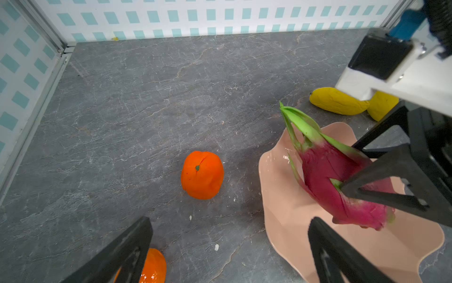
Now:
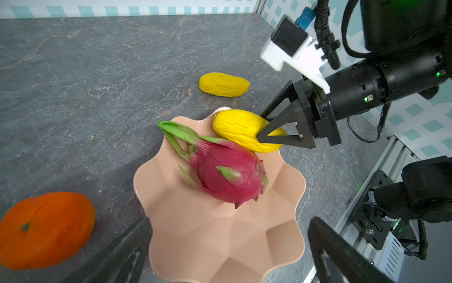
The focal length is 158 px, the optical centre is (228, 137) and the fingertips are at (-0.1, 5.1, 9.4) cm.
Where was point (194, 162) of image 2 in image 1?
[305, 156]
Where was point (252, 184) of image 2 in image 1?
[370, 217]
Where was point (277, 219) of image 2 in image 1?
[389, 261]
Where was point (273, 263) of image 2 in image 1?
out of view
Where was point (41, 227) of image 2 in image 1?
[204, 171]
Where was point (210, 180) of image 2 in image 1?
[318, 184]
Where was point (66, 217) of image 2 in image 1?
[215, 171]
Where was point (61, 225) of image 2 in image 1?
[213, 175]
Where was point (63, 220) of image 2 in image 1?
[213, 172]
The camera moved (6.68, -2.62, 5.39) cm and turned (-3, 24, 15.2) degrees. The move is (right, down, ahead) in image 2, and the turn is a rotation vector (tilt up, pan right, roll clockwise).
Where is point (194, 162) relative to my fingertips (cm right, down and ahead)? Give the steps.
Match in image 1: (305, 156)
Lens distortion: small
Without the rotation = (305, 156) rotated by (3, -24, -15.2) degrees = (235, 136)
Shift in x = 235 − 194 = 41 px
Pixels from centre = 235 − 228 = 7 px
Depth = (focal length × move right − pixels from centre × move ahead) / shift = (158 × 6.68 − 7 × 5.39) / 41 = (1055.44 − 37.73) / 41 = 1017.71 / 41 = 24.8 cm
Right of the camera ≈ -5.3 cm
Down from the camera ≈ 3.7 cm
Offset = (right, down, depth) − fingertips = (-5.3, 3.7, 24.8) − (-0.1, 5.1, 9.4) = (-5.2, -1.4, 15.4) cm
Is that point where the fingertips would close? no
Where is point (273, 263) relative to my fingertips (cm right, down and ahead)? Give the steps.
Match in image 1: out of view, so can't triangulate
Estimated depth ≈ 21.0 cm
Right of the camera ≈ 6.0 cm
Down from the camera ≈ 15.6 cm
Offset = (right, down, depth) − fingertips = (6.0, 15.6, 21.0) − (-0.1, 5.1, 9.4) = (6.1, 10.5, 11.6) cm
Is that point where the fingertips would close? no
